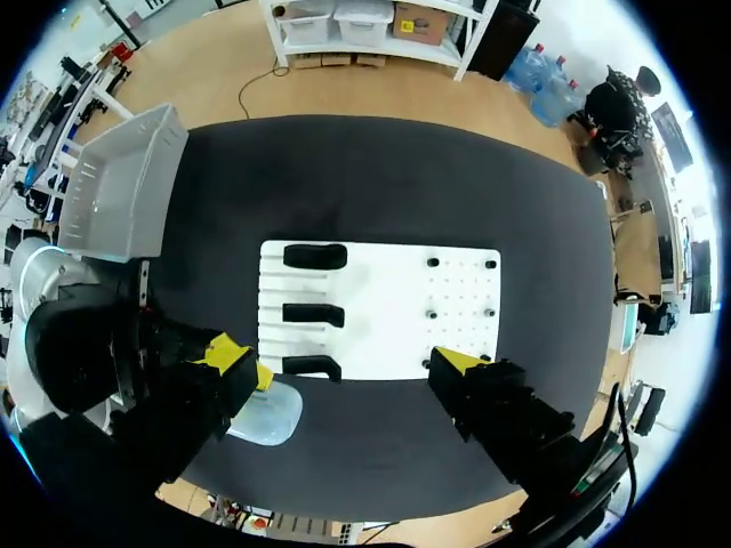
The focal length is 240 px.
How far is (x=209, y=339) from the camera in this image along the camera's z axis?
0.112 meters

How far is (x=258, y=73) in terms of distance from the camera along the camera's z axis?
3.712 ft

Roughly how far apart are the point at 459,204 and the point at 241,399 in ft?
0.997

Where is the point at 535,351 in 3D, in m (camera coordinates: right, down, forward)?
(0.271, 0.125, 0.264)

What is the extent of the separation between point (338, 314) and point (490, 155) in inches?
12.17

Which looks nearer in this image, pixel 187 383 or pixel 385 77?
pixel 187 383

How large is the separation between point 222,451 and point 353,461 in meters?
0.205

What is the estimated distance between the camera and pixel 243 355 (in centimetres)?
8.9

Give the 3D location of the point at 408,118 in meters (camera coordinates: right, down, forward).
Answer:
(0.305, -0.796, 1.093)

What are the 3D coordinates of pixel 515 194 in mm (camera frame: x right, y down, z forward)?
(240, -106, 283)

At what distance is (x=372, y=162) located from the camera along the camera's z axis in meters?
0.287

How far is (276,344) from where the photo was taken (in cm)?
26.0

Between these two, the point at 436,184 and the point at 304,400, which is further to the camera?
the point at 436,184

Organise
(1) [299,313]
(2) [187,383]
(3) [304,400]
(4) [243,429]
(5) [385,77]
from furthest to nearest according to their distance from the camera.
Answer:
(5) [385,77] > (3) [304,400] > (1) [299,313] > (4) [243,429] > (2) [187,383]

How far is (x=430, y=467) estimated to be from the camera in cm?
25.2

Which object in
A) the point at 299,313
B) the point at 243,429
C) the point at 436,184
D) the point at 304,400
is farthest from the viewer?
the point at 436,184

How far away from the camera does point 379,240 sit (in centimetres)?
27.9

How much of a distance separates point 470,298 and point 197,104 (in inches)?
73.88

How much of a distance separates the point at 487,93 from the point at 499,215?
154.0 cm

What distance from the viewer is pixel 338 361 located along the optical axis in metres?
0.259

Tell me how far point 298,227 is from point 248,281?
9.0 centimetres

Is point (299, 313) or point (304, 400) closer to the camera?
point (299, 313)

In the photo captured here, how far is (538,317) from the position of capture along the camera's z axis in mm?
268
